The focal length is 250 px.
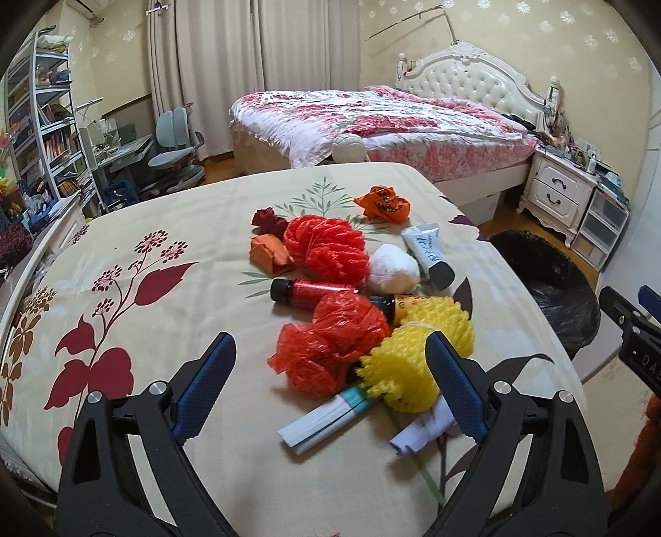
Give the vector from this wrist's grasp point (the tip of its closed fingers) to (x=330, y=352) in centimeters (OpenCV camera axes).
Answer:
(0.0, 1.6, 1.3)

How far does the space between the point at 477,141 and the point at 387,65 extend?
2.496 metres

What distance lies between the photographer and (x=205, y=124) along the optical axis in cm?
218.9

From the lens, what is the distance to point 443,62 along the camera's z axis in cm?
177.3

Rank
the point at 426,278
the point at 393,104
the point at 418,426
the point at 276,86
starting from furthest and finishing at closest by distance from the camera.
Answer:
1. the point at 276,86
2. the point at 393,104
3. the point at 426,278
4. the point at 418,426

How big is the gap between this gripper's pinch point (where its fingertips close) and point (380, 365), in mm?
33

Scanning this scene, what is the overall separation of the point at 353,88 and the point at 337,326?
3511mm

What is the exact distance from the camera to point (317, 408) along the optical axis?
13.6cm

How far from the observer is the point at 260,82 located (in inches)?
85.61

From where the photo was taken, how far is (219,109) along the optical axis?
2163mm

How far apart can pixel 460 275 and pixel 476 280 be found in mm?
19

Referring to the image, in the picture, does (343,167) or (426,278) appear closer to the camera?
(426,278)

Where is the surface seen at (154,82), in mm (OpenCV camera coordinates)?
(-1758, -1826, 1551)

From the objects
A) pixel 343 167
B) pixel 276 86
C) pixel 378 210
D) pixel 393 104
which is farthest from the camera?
pixel 276 86

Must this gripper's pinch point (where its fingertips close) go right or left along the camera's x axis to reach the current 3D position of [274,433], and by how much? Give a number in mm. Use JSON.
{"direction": "left", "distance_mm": 35}

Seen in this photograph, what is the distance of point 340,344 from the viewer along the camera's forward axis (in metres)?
0.144

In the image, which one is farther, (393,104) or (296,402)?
(393,104)

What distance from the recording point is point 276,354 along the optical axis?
14.8 centimetres

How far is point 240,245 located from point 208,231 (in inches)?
2.55

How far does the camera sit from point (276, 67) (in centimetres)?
213.5

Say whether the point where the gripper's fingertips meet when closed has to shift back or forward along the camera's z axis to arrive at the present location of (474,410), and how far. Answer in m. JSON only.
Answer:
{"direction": "back", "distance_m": 0.068}

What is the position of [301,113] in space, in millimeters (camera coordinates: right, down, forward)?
(-130, -661, 956)

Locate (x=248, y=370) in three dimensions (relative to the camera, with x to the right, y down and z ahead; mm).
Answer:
(-59, 74, 164)

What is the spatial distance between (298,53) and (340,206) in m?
2.992

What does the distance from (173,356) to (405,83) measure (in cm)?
323.6

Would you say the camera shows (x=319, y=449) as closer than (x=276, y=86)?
Yes

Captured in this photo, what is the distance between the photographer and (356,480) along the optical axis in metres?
0.109
